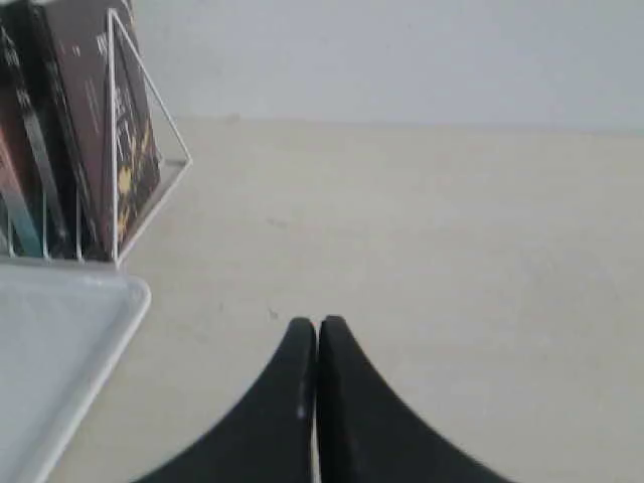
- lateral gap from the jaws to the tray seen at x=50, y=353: left by 18.6 cm
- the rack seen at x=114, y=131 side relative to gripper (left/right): left
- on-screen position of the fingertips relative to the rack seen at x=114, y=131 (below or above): below
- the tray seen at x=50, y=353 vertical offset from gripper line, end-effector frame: down by 13.9 cm
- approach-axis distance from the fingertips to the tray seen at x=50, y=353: 19.8 cm
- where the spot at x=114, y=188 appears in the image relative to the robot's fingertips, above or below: above
